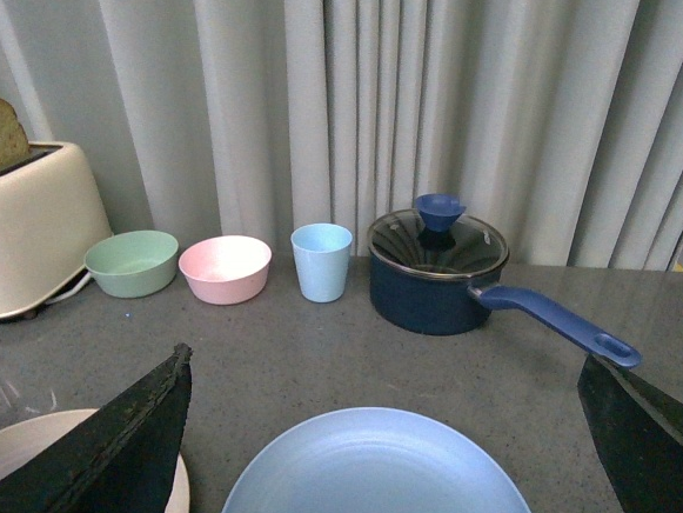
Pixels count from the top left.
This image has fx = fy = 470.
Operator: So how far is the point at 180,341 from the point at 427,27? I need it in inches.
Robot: About 18.0 inches
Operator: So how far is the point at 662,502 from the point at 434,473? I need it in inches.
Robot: About 12.9 inches
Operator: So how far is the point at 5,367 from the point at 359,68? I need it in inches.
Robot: About 20.2 inches
